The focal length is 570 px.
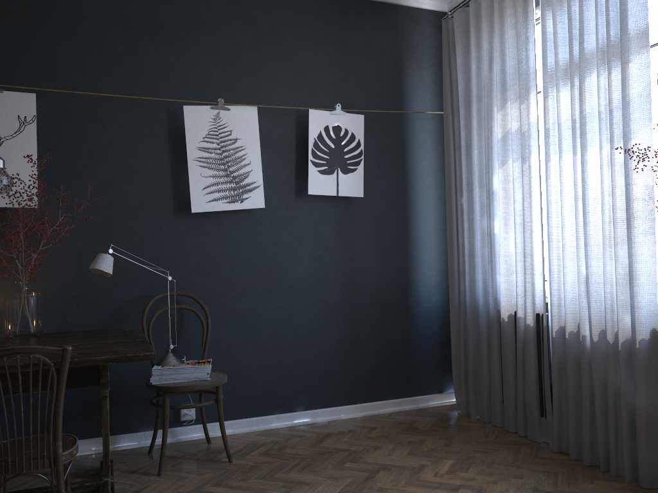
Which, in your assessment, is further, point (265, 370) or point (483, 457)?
point (265, 370)

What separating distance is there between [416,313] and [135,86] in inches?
95.5

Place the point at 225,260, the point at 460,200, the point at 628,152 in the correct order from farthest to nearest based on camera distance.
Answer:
the point at 460,200 → the point at 225,260 → the point at 628,152

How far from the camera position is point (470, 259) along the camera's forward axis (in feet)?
12.6

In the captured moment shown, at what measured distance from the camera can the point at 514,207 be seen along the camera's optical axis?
3414 mm

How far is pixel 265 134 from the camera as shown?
3774 mm

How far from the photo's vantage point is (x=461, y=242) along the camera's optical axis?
3959mm

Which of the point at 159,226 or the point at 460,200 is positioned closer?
the point at 159,226

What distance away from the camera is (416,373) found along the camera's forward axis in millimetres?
4149

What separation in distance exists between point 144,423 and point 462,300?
222 cm

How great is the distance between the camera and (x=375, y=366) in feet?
13.2

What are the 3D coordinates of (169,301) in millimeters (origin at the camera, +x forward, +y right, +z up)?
(3206, -899, -258)

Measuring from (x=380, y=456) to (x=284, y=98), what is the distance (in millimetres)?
2342

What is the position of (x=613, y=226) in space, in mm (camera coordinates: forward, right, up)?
(2680, 1341, 135)

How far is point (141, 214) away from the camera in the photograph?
3.47 meters

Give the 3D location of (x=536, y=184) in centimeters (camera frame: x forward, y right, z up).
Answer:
(328, 120, 41)

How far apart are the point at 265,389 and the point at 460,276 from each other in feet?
5.02

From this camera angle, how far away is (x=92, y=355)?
2264 millimetres

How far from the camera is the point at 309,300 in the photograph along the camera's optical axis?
12.7 feet

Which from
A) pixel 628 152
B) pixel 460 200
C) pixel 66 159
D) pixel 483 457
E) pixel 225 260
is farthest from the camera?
pixel 460 200

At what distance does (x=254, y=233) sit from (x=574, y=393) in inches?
83.0

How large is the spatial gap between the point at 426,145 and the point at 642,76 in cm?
178

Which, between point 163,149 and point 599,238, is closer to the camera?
point 599,238
